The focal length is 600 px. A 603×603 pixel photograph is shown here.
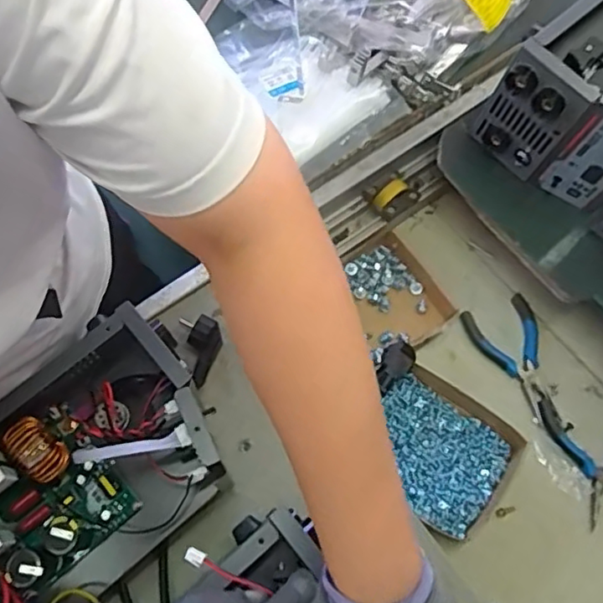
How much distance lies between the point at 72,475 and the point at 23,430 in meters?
0.07

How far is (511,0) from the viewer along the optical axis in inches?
32.05

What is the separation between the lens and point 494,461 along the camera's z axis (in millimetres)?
716

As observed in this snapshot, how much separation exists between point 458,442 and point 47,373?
47.0cm

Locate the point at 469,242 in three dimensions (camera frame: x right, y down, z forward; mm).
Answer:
(218, -79, 824)

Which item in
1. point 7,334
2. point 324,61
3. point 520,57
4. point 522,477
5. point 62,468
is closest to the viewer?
point 7,334

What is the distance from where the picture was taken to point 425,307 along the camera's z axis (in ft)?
2.56

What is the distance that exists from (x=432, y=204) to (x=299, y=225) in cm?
56.4

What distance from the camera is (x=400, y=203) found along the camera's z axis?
0.78 m

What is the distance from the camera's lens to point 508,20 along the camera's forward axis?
0.80 metres

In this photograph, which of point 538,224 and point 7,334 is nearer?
point 7,334

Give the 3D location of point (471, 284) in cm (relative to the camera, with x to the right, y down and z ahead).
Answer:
(21.7, -2.3, 80.9)

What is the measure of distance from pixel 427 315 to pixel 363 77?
1.033 ft

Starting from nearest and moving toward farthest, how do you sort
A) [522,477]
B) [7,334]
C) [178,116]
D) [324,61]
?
[178,116] < [7,334] < [522,477] < [324,61]

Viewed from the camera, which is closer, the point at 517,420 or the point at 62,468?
the point at 62,468

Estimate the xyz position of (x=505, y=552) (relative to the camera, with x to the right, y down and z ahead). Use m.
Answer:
(0.218, 0.272, 0.689)

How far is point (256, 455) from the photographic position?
2.093 ft

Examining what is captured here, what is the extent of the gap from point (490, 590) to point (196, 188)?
1.914 ft

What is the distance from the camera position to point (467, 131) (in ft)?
2.57

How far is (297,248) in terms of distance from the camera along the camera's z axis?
0.31m

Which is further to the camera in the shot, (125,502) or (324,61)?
(324,61)

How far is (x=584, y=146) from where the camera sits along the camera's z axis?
2.190ft

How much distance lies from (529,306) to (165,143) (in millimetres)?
642
